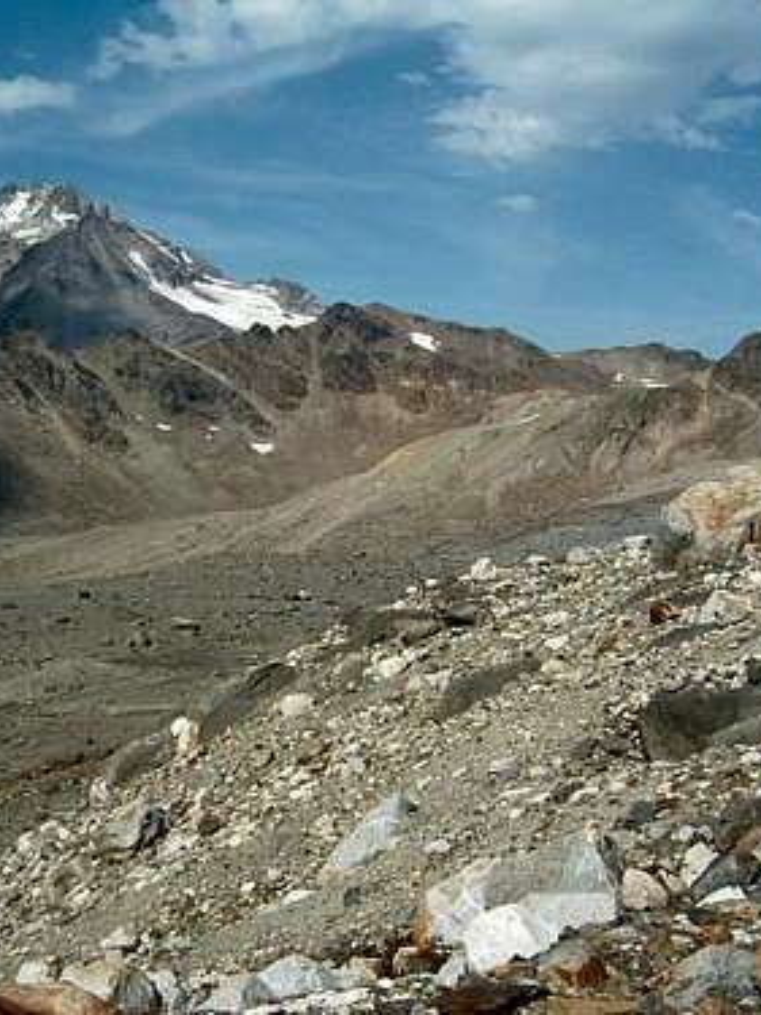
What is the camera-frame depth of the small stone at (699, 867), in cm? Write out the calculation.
Opposite edges: (679, 878), (712, 846)
Physical span across the line of sight ≈ 25.8 cm
Span in pixels = √((712 − 679)² + (878 − 846)²) = 46 px
Focal length ≈ 1490 px
Depth = focal length × physical span ÷ span in pixels = 1490 × 25.8 ÷ 46 = 835.7 cm
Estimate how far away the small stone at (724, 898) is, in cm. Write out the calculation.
Opposite edges: (696, 906), (746, 893)
Physical span across the line of sight ≈ 26.7 cm
Span in pixels = √((746 − 696)² + (906 − 893)²) = 52 px
Depth = focal length × physical span ÷ span in pixels = 1490 × 26.7 ÷ 52 = 765.1 cm
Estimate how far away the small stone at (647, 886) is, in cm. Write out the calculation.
Opposite edges: (620, 892), (668, 892)
Physical span across the line of sight ≈ 25.8 cm
Span in pixels = 668 − 620 = 48 px
Depth = focal length × physical span ÷ span in pixels = 1490 × 25.8 ÷ 48 = 800.9 cm
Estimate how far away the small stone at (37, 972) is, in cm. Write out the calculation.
Opposite edges: (13, 977), (55, 973)
Physical span across the line of sight ≈ 30.9 cm
Span in pixels = √((55 − 13)² + (977 − 973)²) = 42 px
Depth = focal length × physical span ÷ span in pixels = 1490 × 30.9 ÷ 42 = 1096.2 cm
